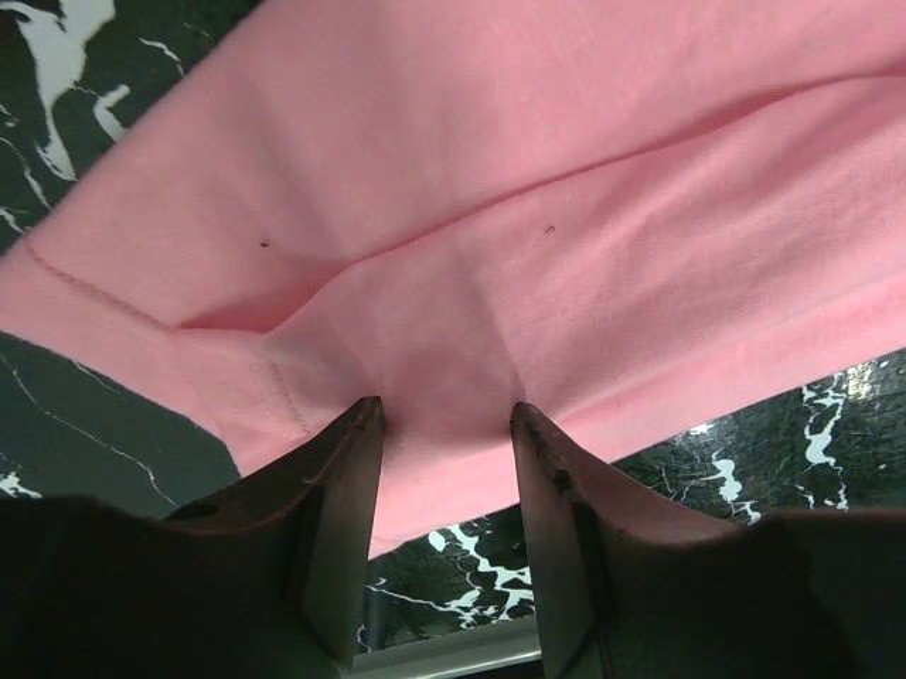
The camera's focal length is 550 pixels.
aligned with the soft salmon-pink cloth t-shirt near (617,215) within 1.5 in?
no
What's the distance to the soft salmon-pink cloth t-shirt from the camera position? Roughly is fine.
5 in
